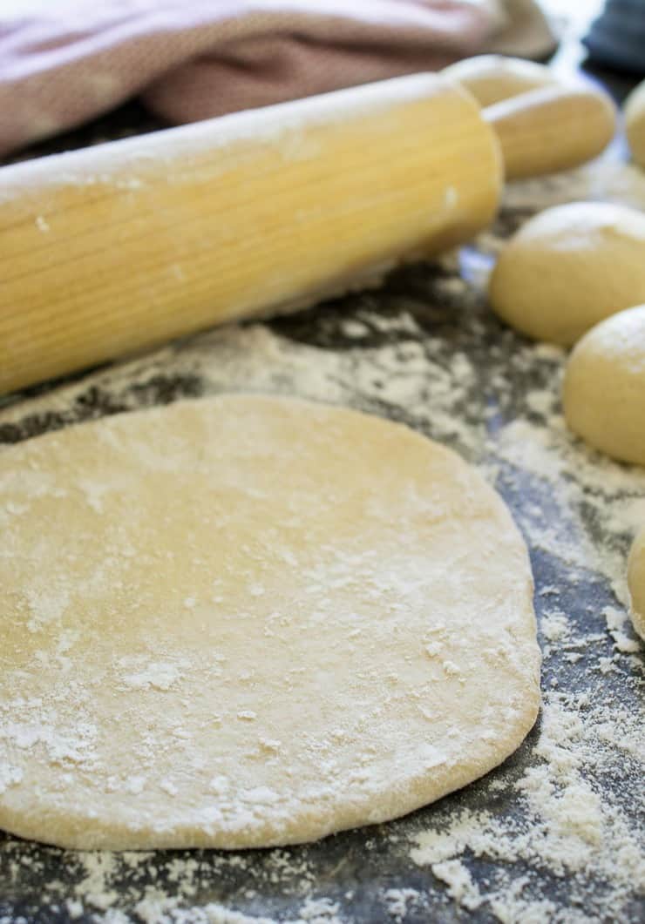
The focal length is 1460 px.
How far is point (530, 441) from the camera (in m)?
0.62
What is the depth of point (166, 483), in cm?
58.4
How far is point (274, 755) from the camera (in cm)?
50.9
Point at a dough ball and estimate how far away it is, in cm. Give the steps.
Pixel: (499, 77)
Endpoints: (441, 72), (555, 78)
Span in the image = √((555 − 441)² + (78 − 72)²) = 114 px
Physical span ≈ 6.0 cm
Distance = focal length × physical span / span in the image = 1460 × 6.0 / 114 = 76.8 cm
